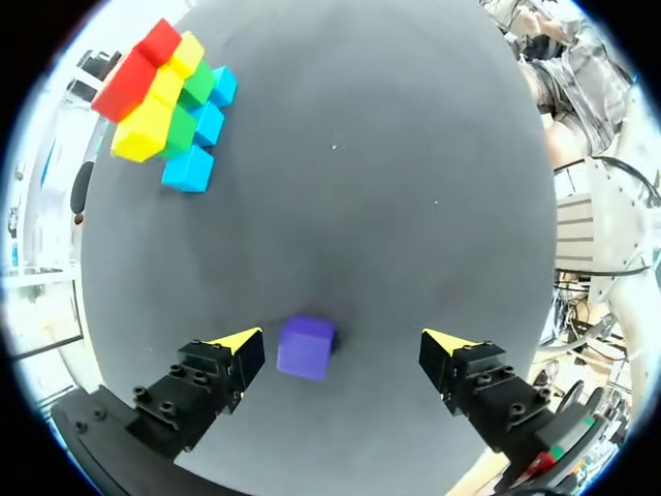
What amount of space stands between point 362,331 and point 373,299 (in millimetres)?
24

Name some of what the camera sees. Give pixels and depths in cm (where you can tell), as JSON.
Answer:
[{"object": "purple cube", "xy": [305, 347], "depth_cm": 11.5}, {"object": "pyramid", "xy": [164, 97]}]

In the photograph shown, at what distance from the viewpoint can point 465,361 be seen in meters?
0.061

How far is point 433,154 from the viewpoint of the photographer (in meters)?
0.137

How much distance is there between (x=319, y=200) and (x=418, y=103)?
115 millimetres

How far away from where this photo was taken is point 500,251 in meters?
0.134

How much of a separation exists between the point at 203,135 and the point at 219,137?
20mm

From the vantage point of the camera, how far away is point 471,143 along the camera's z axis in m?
0.135

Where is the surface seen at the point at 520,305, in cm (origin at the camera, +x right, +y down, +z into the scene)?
(15.1, 4.4, 13.3)

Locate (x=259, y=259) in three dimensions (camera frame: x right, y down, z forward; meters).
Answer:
(-0.057, 0.005, 0.145)

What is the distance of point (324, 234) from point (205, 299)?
4.37 inches

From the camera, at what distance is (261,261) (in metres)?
0.145

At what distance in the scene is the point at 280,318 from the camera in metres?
0.144

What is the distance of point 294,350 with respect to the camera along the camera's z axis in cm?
11.5

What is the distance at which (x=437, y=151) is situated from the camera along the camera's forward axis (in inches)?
5.39
